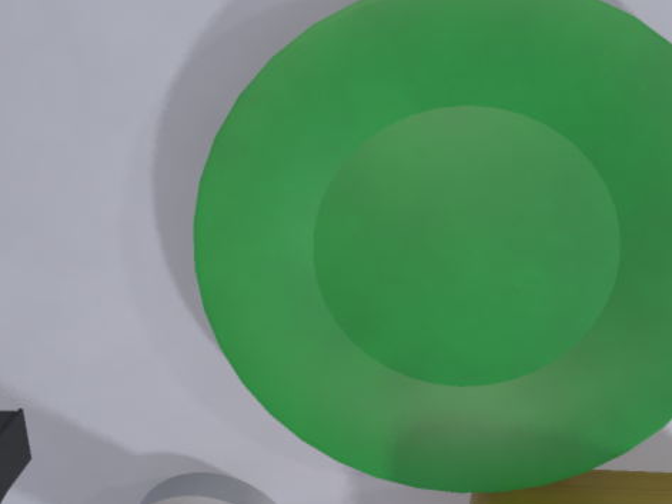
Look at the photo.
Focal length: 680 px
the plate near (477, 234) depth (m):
0.288
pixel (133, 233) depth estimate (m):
0.315
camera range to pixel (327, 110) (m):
0.269
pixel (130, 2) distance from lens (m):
0.274
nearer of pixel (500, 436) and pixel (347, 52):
pixel (347, 52)
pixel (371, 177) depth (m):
0.284
